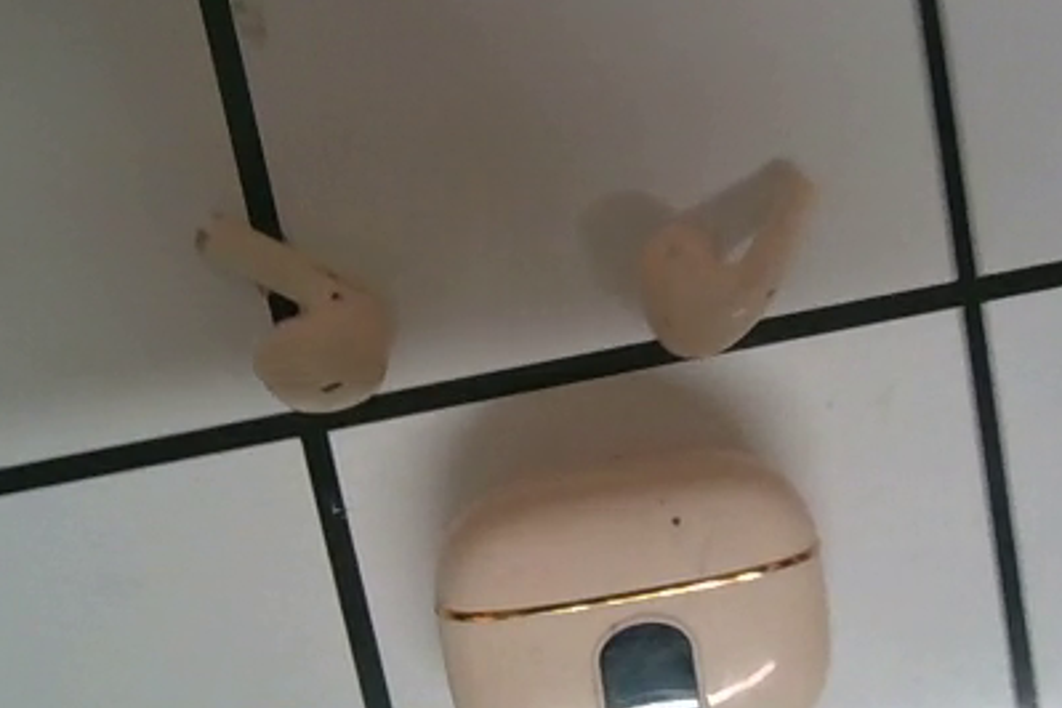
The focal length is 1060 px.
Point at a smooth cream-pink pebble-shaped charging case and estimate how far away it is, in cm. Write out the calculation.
Position in the image: (632, 605)
Edges: (446, 654), (824, 585)
Apparent size = √((824 − 446)² + (654 − 585)²) = 384 px
Physical size ≈ 5.2 cm
Depth = focal length × physical size / apparent size = 1060 × 5.2 / 384 = 14.4 cm
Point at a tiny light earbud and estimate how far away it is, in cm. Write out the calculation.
Position in the image: (701, 299)
Edges: (647, 315), (805, 223)
Apparent size = √((805 − 647)² + (315 − 223)²) = 183 px
Physical size ≈ 2.7 cm
Depth = focal length × physical size / apparent size = 1060 × 2.7 / 183 = 15.6 cm
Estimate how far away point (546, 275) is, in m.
0.153
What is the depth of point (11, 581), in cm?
15.0
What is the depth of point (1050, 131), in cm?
15.8
